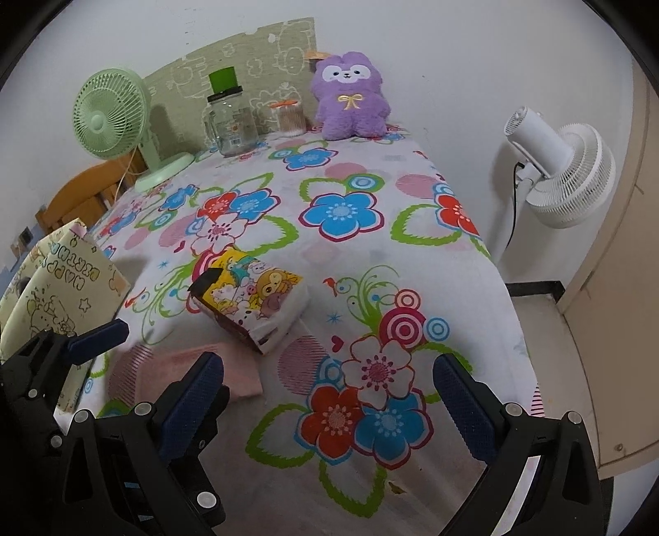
Q: If the purple plush and the yellow cartoon-animal tissue pack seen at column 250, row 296 were lined up directly in front of the lens without changing how far each is from it, which would stay fully visible, the purple plush or the yellow cartoon-animal tissue pack?
A: the yellow cartoon-animal tissue pack
Q: Cropping slivers off the image's lower edge, which object is lost sooner, the purple plush or the yellow cartoon-animal tissue pack?
A: the yellow cartoon-animal tissue pack
Q: If y grows downward from the top of the photo, does the yellow cartoon-animal tissue pack have a smaller y than the purple plush?
A: no
